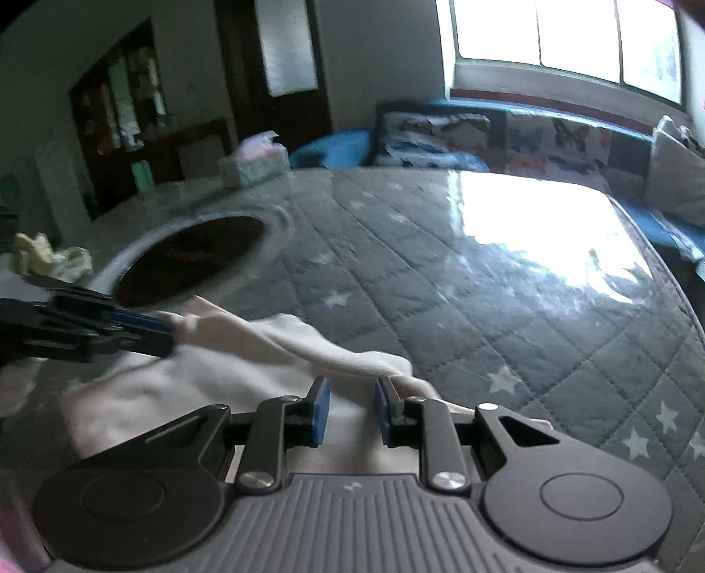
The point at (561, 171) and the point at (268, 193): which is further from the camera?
the point at (561, 171)

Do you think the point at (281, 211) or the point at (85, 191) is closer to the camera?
the point at (281, 211)

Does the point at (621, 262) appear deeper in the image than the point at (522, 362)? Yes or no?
yes

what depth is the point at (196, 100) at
~2159 mm

